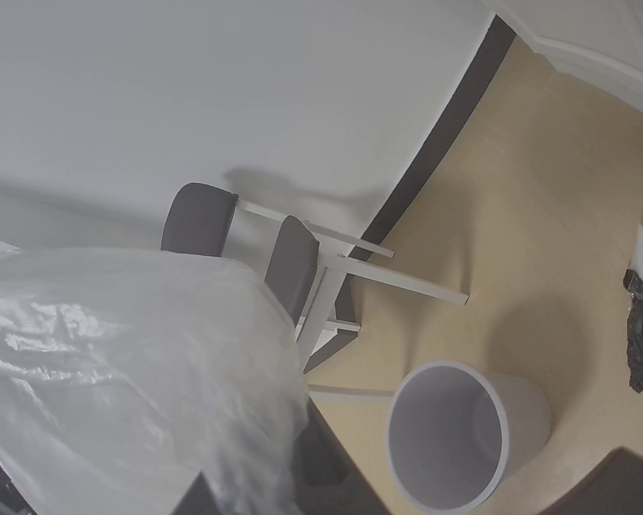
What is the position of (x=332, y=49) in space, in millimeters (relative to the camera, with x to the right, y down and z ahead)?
(52, -542, 541)

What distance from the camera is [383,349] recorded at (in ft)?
2.732

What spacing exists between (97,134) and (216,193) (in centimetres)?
50.6

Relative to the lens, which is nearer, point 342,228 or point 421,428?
point 421,428

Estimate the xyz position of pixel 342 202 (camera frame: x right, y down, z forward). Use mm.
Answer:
(76, -196, 888)

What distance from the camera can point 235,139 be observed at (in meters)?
0.689

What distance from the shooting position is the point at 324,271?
473 millimetres

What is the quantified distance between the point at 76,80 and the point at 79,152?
0.896 feet

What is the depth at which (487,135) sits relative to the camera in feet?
2.002

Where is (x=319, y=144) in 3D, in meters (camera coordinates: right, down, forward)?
(0.002, -0.348, 0.729)

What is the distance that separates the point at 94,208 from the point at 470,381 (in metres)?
1.372

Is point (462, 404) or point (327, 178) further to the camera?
point (327, 178)

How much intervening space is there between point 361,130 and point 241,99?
36.4 cm

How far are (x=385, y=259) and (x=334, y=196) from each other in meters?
0.319

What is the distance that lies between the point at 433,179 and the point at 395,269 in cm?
34.1

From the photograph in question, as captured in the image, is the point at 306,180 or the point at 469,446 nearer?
the point at 469,446

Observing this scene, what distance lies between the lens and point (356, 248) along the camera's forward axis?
3.421 feet

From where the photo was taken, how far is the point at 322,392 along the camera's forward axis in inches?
22.75

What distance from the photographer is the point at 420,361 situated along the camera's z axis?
66.8 centimetres

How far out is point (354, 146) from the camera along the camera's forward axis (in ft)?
2.442

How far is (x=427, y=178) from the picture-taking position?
2.730ft

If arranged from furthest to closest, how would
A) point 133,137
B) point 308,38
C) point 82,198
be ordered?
point 82,198 > point 133,137 > point 308,38

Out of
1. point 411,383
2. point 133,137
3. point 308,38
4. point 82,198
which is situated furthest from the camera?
point 82,198
